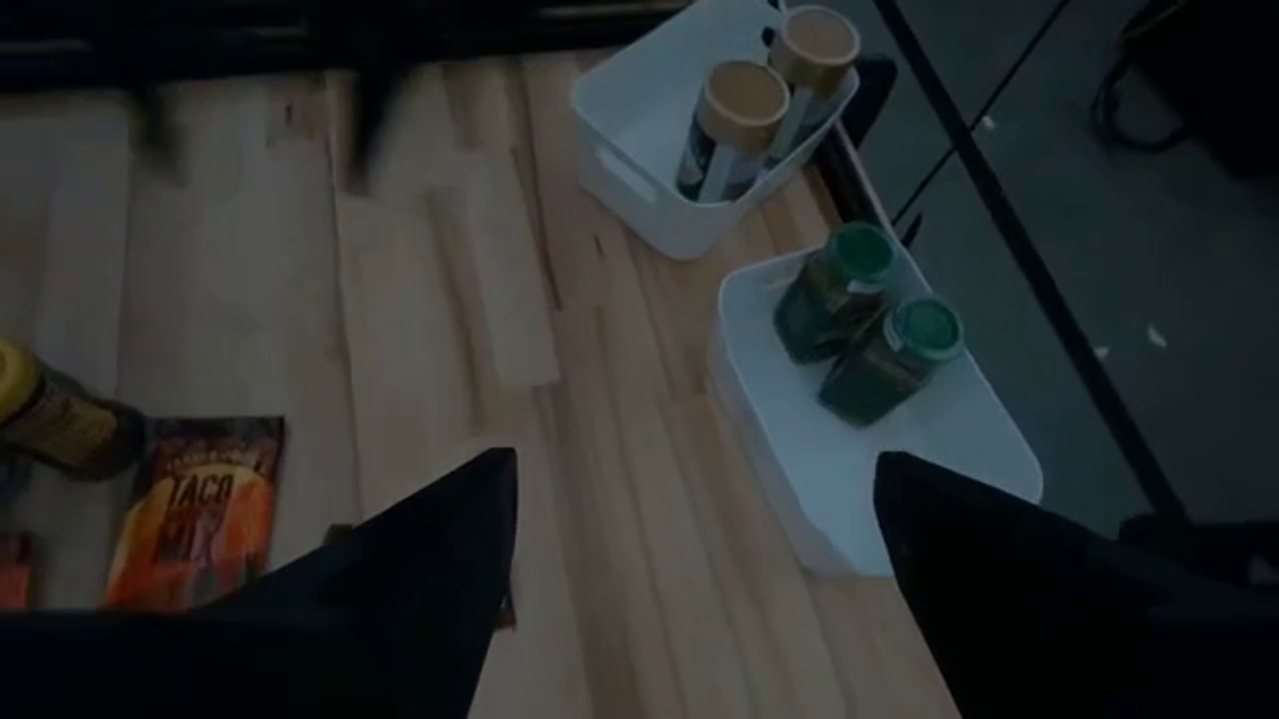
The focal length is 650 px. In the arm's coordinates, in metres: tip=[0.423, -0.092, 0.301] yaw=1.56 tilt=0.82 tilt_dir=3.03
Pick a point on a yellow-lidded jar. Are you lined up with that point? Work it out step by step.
Yellow-lidded jar: at (68, 428)
Where the gripper would land if it went straight down: (608, 618)
Gap right in the image ≈ -0.287 m
Gap up in the image ≈ 0.083 m
Image right, in the arm's axes = (cos(yaw), sin(yaw)) = (cos(1.56), sin(1.56)) = (0.011, 1.000)
Image up, in the arm's axes = (-sin(yaw), cos(yaw)) = (-1.000, 0.011)
Move = gap right · image right + gap up · image up = -0.287 · (0.011, 1.000) + 0.083 · (-1.000, 0.011) = (-0.086, -0.286) m
Goal = tip + move = (0.423, -0.092) + (-0.086, -0.286) = (0.337, -0.378) m
Length of the move = √((-0.086)² + (-0.286)²) = 0.299 m
Lined up (within 0.02 m)? 0.299 ≥ 0.02, so no
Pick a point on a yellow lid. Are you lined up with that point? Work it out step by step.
Yellow lid: at (20, 372)
Where the gripper would land if it went straight down: (608, 618)
Gap right in the image ≈ -0.282 m
Gap up in the image ≈ 0.094 m
Image right, in the arm's axes = (cos(yaw), sin(yaw)) = (cos(1.56), sin(1.56)) = (0.011, 1.000)
Image up, in the arm's axes = (-sin(yaw), cos(yaw)) = (-1.000, 0.011)
Move = gap right · image right + gap up · image up = -0.282 · (0.011, 1.000) + 0.094 · (-1.000, 0.011) = (-0.097, -0.281) m
Goal = tip + move = (0.423, -0.092) + (-0.097, -0.281) = (0.326, -0.373) m
Length of the move = √((-0.097)² + (-0.281)²) = 0.297 m
Lined up (within 0.02 m)? 0.297 ≥ 0.02, so no
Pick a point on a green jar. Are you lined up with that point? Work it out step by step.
Green jar: at (832, 300)
Where the gripper would land if it went straight down: (608, 618)
Gap right in the image ≈ 0.128 m
Gap up in the image ≈ 0.174 m
Image right, in the arm's axes = (cos(yaw), sin(yaw)) = (cos(1.56), sin(1.56)) = (0.011, 1.000)
Image up, in the arm's axes = (-sin(yaw), cos(yaw)) = (-1.000, 0.011)
Move = gap right · image right + gap up · image up = 0.128 · (0.011, 1.000) + 0.174 · (-1.000, 0.011) = (-0.173, 0.130) m
Goal = tip + move = (0.423, -0.092) + (-0.173, 0.130) = (0.250, 0.038) m
Length of the move = √((-0.173)² + 0.130²) = 0.216 m
Lined up (within 0.02 m)? 0.216 ≥ 0.02, so no
